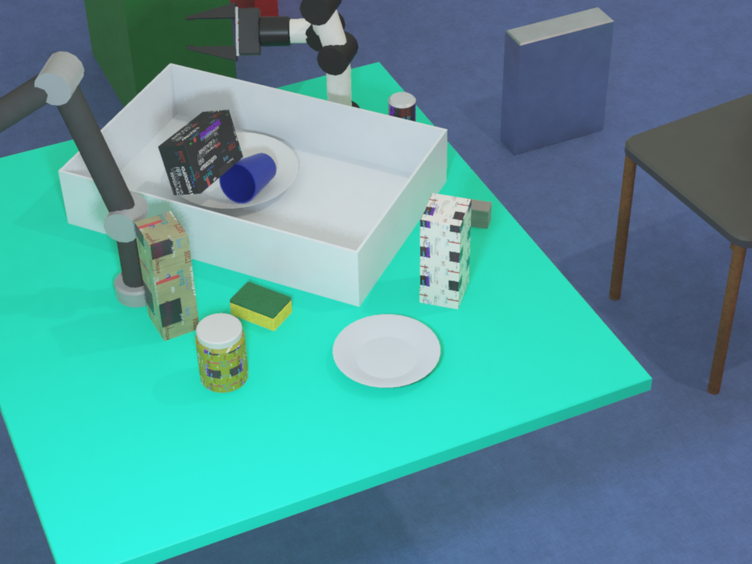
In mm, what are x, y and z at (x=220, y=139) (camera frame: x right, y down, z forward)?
(-283, -260, 2668)

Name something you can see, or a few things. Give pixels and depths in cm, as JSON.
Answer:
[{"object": "sponge", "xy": [261, 305], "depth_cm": 250.2}, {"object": "jar", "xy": [222, 353], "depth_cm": 232.7}]

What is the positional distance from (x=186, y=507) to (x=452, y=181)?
92.6 cm

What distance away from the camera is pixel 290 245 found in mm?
2528

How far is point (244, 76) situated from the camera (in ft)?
14.50

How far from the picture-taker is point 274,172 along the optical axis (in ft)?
9.16

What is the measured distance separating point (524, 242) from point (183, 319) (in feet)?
2.11

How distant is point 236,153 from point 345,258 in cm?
36.1

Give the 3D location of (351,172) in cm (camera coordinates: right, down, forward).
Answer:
(-4.8, -21.3, 284.8)

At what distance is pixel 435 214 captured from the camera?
244.6 cm

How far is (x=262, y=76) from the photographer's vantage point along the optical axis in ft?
14.48

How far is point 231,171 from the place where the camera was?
109.02 inches

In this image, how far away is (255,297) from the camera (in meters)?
2.52

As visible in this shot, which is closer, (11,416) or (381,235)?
(11,416)

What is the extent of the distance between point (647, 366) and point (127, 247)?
1437 mm

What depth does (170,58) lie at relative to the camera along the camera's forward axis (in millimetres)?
4033

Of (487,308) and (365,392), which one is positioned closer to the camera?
(365,392)

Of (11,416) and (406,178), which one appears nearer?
(11,416)
